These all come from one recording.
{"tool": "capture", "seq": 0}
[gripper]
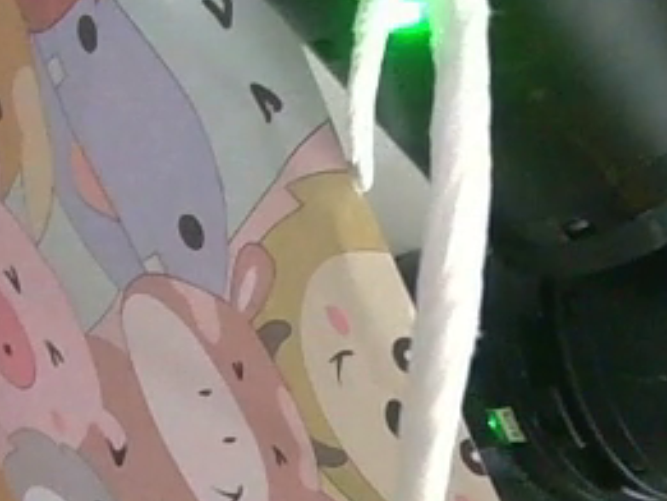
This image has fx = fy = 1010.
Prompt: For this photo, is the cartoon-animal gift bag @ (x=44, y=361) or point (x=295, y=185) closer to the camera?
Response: Point (x=295, y=185).

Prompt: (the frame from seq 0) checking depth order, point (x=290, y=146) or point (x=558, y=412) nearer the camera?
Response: Point (x=290, y=146).

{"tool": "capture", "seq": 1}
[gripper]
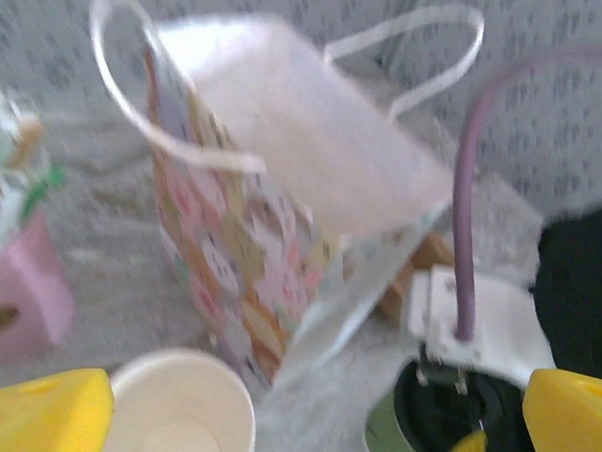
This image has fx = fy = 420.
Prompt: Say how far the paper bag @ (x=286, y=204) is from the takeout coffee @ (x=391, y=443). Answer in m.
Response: Approx. 0.207 m.

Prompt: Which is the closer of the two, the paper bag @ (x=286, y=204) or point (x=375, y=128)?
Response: The paper bag @ (x=286, y=204).

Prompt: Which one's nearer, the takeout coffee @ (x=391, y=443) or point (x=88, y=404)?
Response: Point (x=88, y=404).

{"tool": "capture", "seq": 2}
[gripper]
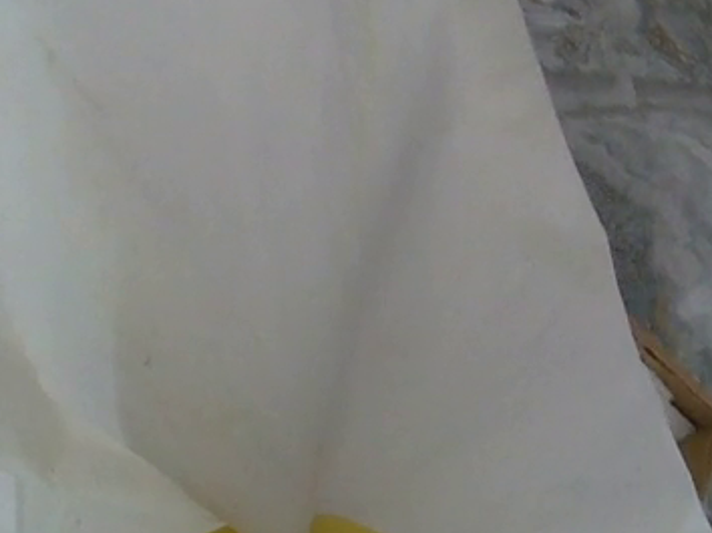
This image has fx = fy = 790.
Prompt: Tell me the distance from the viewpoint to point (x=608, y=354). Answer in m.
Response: Approx. 0.128 m.

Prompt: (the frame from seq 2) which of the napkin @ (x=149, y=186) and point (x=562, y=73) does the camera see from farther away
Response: Point (x=562, y=73).

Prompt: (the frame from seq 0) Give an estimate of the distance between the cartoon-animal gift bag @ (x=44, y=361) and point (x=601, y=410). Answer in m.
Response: Approx. 0.110 m.

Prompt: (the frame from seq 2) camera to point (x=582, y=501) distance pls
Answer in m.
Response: Approx. 0.131 m.

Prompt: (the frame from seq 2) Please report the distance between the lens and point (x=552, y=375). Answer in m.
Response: Approx. 0.123 m.

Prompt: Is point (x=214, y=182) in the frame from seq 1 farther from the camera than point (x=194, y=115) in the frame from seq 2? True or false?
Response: True.

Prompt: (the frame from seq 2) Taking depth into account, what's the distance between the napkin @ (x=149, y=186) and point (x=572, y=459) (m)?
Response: Approx. 0.081 m.

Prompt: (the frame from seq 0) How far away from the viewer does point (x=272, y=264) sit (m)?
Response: Approx. 0.139 m.

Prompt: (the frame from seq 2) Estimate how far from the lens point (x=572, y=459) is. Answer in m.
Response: Approx. 0.128 m.

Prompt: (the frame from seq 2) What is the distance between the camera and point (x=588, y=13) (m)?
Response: Approx. 0.304 m.

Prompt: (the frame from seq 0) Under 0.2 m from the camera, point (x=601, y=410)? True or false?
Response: True.

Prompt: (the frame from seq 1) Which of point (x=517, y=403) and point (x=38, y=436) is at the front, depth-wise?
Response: Point (x=38, y=436).

